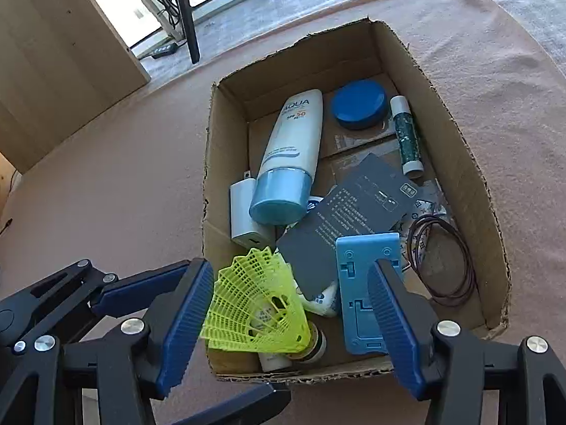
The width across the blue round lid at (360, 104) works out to 4.9 centimetres.
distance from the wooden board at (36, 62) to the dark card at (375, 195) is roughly 66.7 centimetres
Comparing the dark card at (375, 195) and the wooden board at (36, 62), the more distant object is the wooden board.
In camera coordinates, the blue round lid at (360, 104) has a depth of 26.3 centimetres.
